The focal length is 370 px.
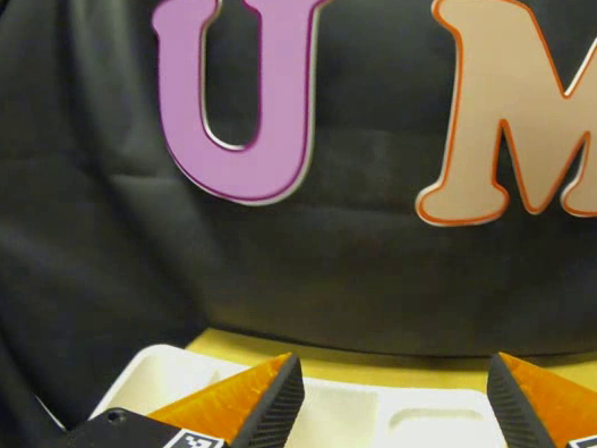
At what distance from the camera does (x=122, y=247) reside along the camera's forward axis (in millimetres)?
548

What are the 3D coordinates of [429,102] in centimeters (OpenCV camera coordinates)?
(13.8, -15.2, 35.6)

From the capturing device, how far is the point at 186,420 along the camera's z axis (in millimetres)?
92

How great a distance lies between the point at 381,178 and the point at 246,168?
0.16 m

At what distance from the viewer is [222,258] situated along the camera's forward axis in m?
0.51

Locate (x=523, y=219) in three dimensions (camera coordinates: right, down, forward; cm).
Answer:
(27.5, -0.3, 38.4)

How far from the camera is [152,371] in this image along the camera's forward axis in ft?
1.07

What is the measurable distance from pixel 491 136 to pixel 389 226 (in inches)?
6.69

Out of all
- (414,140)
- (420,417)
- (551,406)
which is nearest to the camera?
(551,406)

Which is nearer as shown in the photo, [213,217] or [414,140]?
[414,140]

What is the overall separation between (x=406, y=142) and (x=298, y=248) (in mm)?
202

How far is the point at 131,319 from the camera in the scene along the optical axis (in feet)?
1.90

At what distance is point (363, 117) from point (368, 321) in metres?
0.32

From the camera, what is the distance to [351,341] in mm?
536

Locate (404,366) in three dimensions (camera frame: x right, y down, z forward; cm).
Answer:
(16.1, 27.3, 54.2)

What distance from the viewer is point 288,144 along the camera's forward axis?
1.206ft

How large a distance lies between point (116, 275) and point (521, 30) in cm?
69.8

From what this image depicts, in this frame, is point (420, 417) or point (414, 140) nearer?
point (420, 417)

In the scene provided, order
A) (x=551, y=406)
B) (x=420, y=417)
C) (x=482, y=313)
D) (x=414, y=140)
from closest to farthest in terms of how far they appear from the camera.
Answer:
(x=551, y=406) < (x=420, y=417) < (x=414, y=140) < (x=482, y=313)

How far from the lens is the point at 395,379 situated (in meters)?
0.52

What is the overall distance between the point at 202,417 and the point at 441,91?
39.0 centimetres

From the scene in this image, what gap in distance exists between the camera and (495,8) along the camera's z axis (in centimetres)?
28.1

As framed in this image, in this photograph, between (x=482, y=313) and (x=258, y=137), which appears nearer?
(x=258, y=137)
